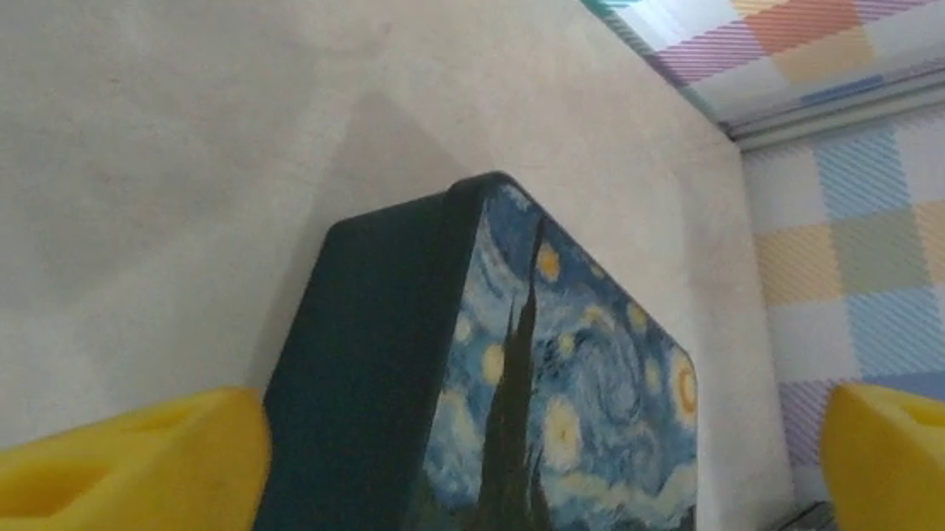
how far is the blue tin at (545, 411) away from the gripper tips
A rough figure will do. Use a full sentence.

Distance from the claw tips to the blue tin at (545, 411) is estimated at 0.12 m.

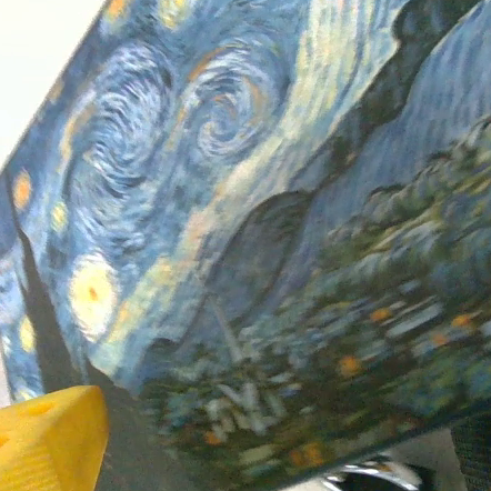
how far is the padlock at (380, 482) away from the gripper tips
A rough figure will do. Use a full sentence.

Distance from the claw tips to the padlock at (380, 482) is estimated at 0.07 m.

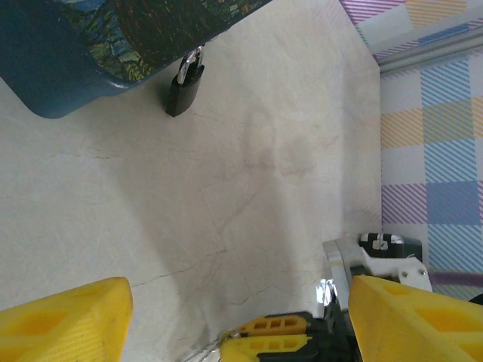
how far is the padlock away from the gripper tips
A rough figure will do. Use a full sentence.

Distance from the claw tips to the padlock is estimated at 0.14 m.

